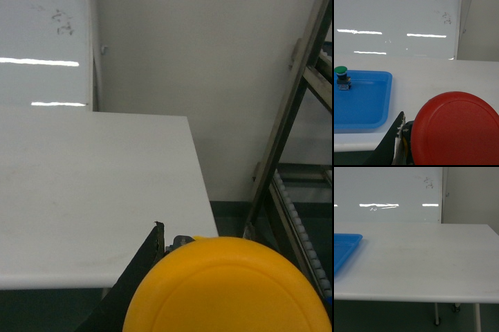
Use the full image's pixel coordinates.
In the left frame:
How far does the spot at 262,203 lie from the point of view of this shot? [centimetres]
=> Around 119.3 centimetres
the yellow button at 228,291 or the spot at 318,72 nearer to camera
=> The yellow button at 228,291
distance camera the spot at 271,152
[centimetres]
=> Around 104.7 centimetres
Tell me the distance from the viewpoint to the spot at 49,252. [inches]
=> Around 15.2 inches
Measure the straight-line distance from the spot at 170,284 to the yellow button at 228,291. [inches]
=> Around 0.5 inches
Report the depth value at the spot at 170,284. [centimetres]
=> Around 6.1 centimetres
